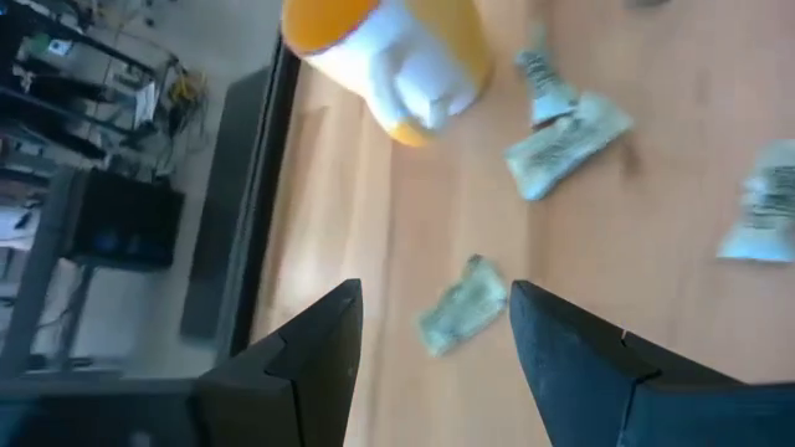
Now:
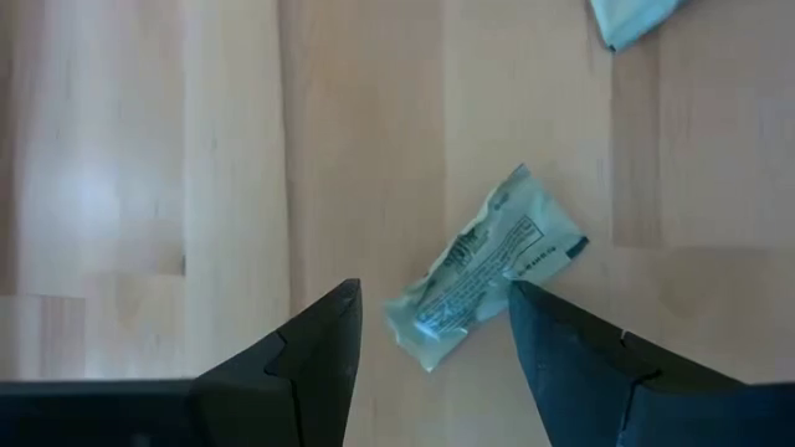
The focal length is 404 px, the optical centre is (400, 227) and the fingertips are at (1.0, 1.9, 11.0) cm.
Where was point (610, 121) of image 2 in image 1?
[526, 236]
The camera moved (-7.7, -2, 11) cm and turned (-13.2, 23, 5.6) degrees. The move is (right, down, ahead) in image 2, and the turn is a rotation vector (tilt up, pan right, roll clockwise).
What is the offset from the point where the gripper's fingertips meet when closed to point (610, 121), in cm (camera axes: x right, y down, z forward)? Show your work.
In image 1: (526, 236)
Lens distortion: small
Corrected for the turn = (526, 236) rotated by (13.2, -23, -5.6) degrees = (356, 138)
Disparity in x = 356 - 610 = -254 px
Pixels from centre = 356 - 400 = -44 px
Depth = (focal length · move right - pixels from centre · move ahead) / disparity = (404 · (-7.7) - (-44) · 11) / (-254) = (-3110.8 - (-484)) / (-254) = -2626.8 / (-254) = 10.3 cm
Right of the camera = (x - centre x) · depth / focal length = (610 - 400) · 10.3 / 404 = 5.4 cm
Down from the camera = (y - centre y) · depth / focal length = (121 - 227) · 10.3 / 404 = -2.7 cm
Offset = (right, down, depth) - fingertips = (5.4, -2.7, 10.3) - (1.0, 1.9, 11.0) = (4.4, -4.6, -0.7) cm
Would closing now pinch that exact spot? no
